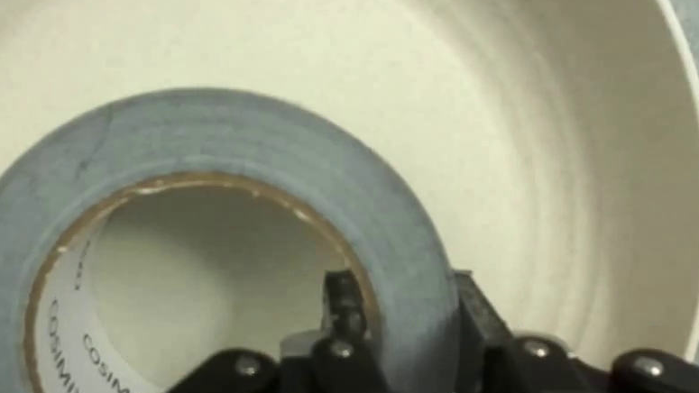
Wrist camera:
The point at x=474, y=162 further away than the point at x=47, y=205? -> Yes
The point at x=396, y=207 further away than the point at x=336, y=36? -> No
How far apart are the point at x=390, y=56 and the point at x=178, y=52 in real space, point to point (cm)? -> 6.0
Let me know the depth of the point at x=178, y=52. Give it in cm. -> 18.7
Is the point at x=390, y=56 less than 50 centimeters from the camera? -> Yes
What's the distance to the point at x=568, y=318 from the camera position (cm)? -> 20.3
